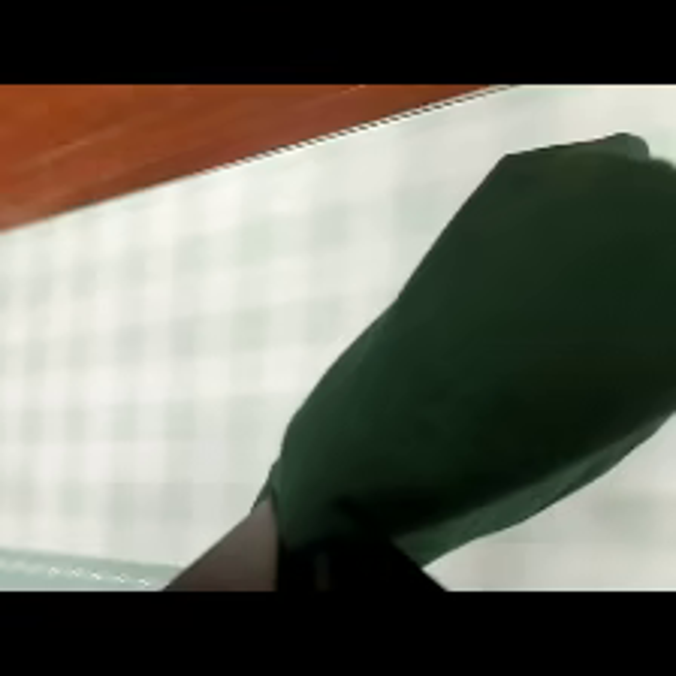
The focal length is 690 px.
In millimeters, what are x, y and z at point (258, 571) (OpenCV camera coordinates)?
(-7, 39, 139)

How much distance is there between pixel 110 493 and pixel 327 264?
33.4 cm

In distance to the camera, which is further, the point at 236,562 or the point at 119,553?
the point at 119,553

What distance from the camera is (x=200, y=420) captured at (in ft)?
2.156

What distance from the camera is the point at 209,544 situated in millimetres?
638

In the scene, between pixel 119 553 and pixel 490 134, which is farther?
pixel 119 553

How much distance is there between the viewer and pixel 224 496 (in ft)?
2.080

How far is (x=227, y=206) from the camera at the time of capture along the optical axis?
66.2 cm

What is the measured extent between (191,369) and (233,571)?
0.536 metres

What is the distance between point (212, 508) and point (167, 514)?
59 mm

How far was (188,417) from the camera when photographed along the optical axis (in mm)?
666

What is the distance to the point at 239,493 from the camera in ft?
2.048

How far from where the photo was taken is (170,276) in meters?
0.697

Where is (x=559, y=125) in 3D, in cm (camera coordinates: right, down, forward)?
(18.6, -17.5, 48.5)

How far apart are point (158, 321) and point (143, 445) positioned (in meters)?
0.126

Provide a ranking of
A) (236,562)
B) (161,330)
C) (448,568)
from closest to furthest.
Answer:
1. (236,562)
2. (448,568)
3. (161,330)

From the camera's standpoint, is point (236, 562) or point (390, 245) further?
point (390, 245)

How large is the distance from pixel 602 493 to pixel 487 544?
8.7 centimetres

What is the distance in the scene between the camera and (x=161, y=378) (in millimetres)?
685

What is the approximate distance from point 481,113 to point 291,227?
18.4 centimetres

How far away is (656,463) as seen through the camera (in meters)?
0.433

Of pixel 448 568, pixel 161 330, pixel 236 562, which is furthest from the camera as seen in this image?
pixel 161 330

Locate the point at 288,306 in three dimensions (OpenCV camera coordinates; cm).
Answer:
(-0.5, -6.1, 61.0)
